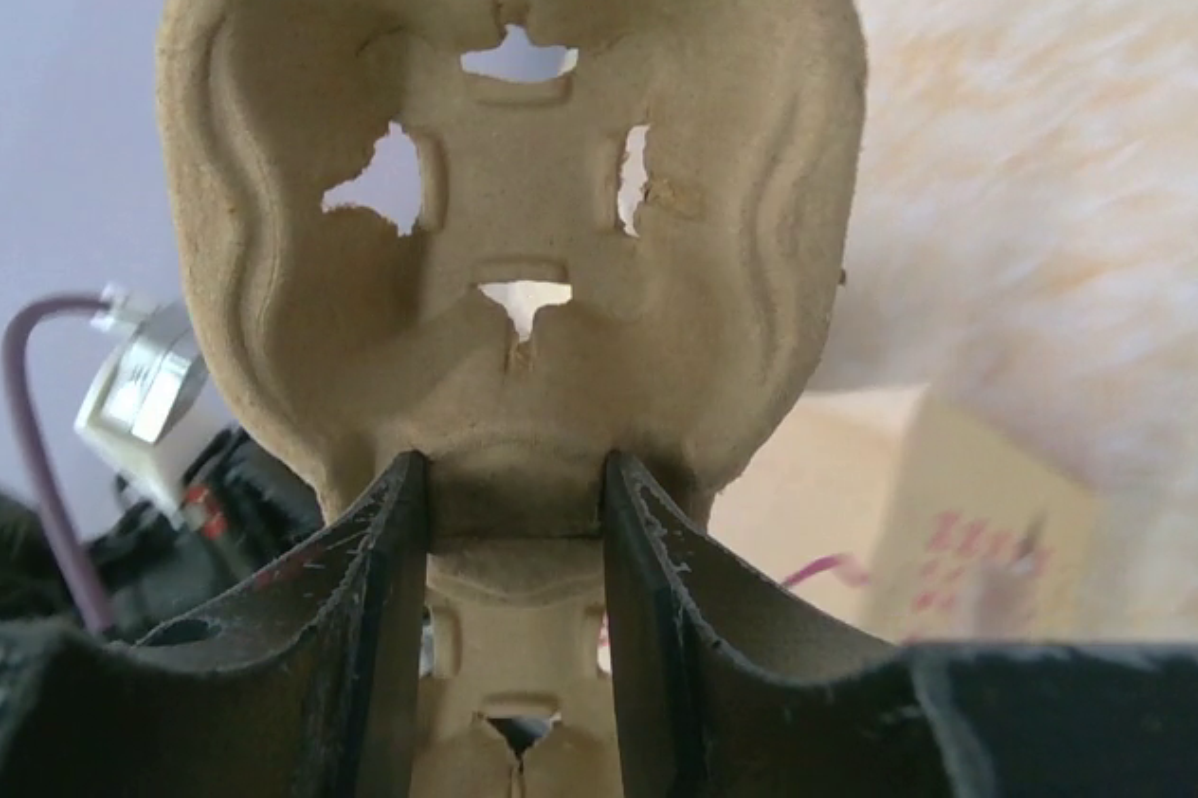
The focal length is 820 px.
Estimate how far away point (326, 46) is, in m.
0.131
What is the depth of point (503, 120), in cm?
15.6
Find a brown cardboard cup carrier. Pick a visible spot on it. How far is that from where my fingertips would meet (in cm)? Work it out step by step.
Where the fingertips would meet: at (520, 462), depth ≈ 14.9 cm
Brown cardboard cup carrier: at (516, 211), depth ≈ 16.2 cm
Ahead = object depth − fingertip depth = 16.2 − 14.9 = 1.3 cm
Right of the fingertips ≈ -0.1 cm
Down from the fingertips ≈ -4.7 cm
Straight-line distance = √(ahead² + right² + down²) = √(1.3² + (-0.1)² + (-4.7)²) = 4.9 cm
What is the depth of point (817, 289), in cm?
12.9
